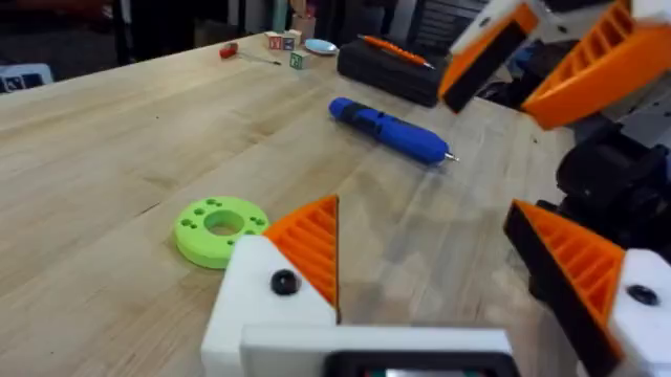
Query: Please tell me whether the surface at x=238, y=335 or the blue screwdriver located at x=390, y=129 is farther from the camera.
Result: the blue screwdriver located at x=390, y=129
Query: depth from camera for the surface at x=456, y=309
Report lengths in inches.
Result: 14.4 in
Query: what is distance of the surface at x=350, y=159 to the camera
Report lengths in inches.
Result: 21.8 in
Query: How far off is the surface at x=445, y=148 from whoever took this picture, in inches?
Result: 22.3 in
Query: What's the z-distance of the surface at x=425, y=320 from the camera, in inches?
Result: 13.7 in
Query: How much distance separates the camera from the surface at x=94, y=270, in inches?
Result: 12.7 in
